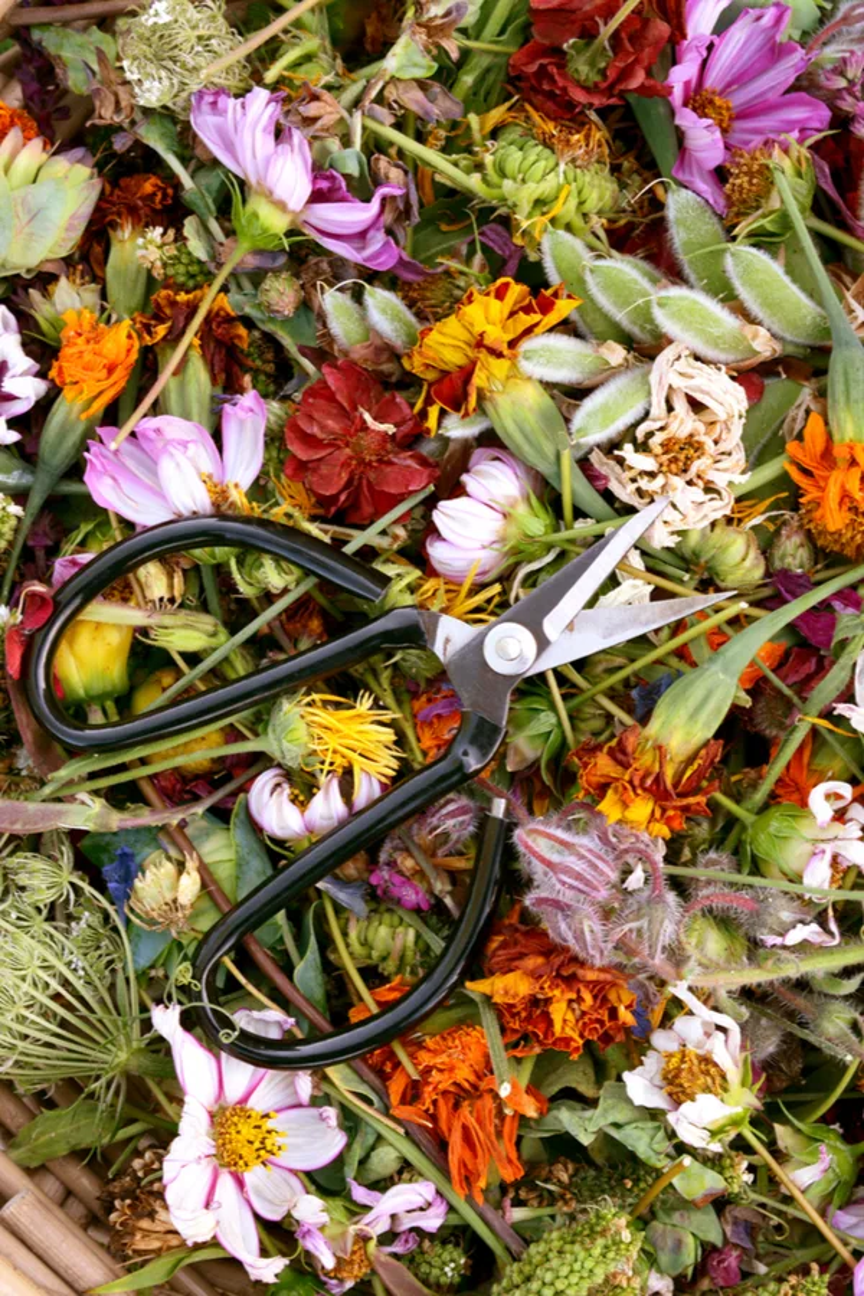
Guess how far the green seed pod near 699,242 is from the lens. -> 547 millimeters
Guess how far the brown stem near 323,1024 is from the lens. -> 537 millimeters
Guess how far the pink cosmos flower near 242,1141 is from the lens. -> 530 millimeters
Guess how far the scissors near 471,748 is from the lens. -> 512 millimeters
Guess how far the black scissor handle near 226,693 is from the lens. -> 514 millimeters
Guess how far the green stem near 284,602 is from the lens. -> 532 millimeters
